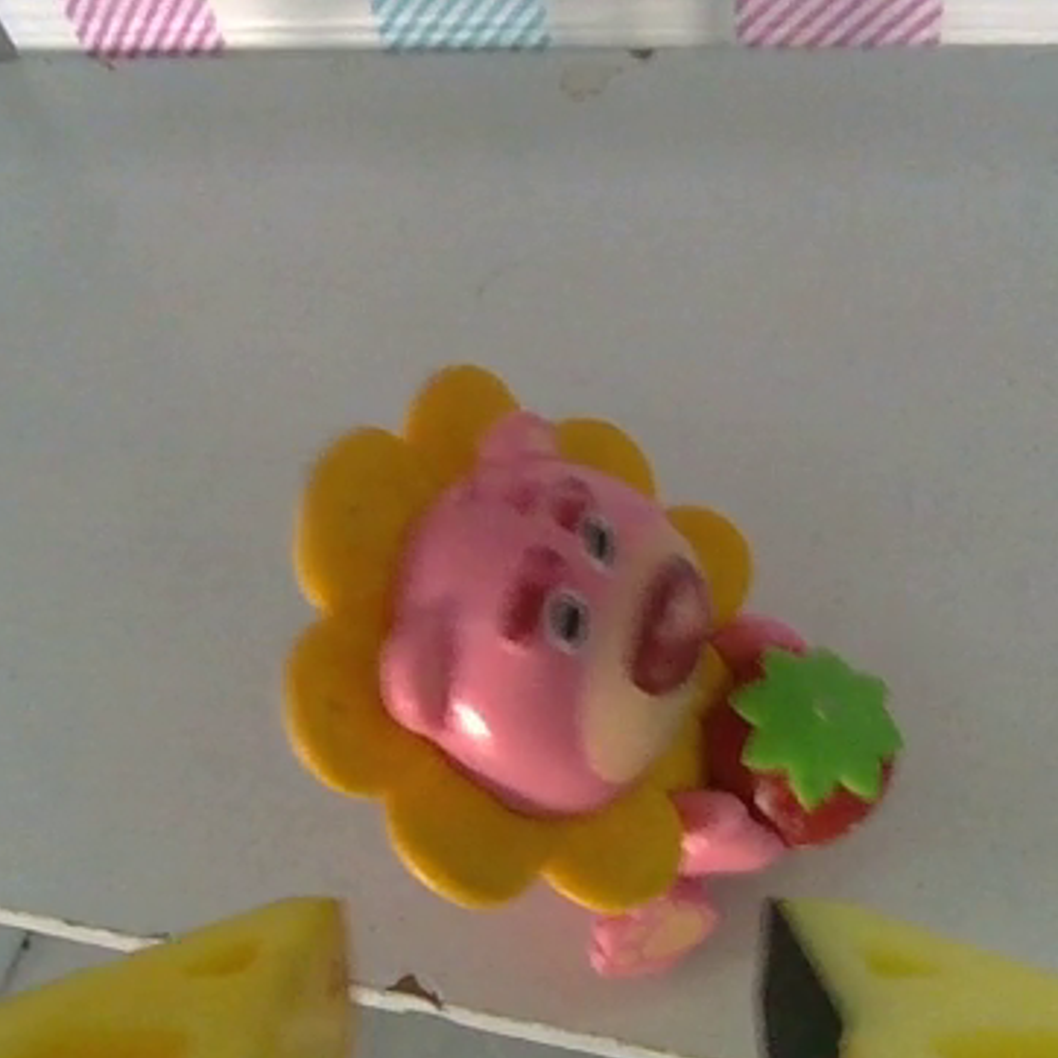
Input: Suppose the pink pig gets towed away from the red strawberry at (831,743). Which side of the pink pig is at the back, left or right?
Output: right
Input: Which should a helper touch first if told to work through the objects from right to left in this photo, the red strawberry at (831,743) or the pink pig?
Output: the red strawberry
